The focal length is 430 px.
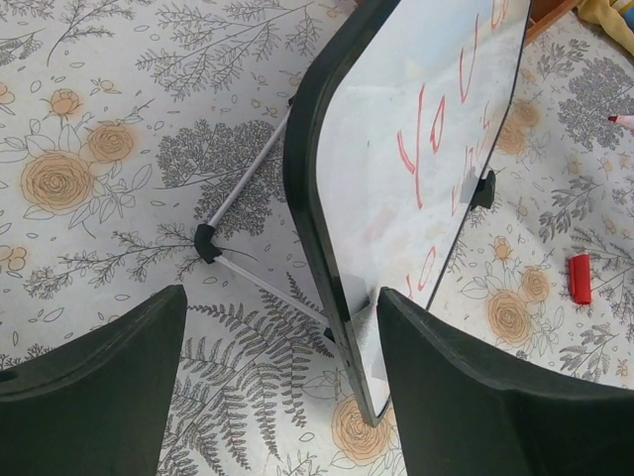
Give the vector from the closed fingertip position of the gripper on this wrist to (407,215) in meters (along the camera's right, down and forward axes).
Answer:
(0.046, -0.029, 0.014)

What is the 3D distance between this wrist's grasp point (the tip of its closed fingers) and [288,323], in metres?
0.120

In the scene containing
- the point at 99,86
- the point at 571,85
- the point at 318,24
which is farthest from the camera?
the point at 571,85

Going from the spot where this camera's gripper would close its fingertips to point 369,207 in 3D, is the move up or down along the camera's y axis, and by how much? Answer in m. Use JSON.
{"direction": "up", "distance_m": 0.029}

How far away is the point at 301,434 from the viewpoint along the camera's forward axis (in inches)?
9.65

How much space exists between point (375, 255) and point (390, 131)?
0.041 meters

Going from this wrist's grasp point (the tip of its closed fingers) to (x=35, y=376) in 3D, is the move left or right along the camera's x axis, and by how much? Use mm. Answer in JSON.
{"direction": "left", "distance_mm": 36}

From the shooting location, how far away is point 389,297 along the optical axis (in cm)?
13.4

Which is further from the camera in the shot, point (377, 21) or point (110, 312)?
point (110, 312)

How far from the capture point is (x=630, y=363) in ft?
1.162

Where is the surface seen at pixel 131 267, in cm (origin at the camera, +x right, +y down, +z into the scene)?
(-10.9, 1.7, 24.2)

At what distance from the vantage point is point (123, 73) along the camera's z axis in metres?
0.281

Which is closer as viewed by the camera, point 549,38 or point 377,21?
point 377,21

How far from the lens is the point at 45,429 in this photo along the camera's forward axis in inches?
2.34

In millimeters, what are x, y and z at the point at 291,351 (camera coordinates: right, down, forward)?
(-16, 69, 259)

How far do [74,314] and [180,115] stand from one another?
0.146 m

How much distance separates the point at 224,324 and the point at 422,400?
16.9 cm

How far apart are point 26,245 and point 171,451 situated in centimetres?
13.8

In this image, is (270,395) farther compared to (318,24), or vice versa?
(318,24)

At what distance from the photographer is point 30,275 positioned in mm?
221

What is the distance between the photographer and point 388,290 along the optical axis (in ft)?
0.462

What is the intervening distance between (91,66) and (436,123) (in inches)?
9.28

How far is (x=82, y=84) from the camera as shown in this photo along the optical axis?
0.880 feet

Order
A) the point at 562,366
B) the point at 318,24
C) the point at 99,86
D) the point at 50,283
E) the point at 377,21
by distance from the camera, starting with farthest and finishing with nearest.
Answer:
1. the point at 318,24
2. the point at 562,366
3. the point at 99,86
4. the point at 50,283
5. the point at 377,21

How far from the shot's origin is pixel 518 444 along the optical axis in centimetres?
6.0

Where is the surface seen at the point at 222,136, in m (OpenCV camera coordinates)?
(-0.066, -0.070, 0.292)

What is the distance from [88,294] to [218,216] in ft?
0.289
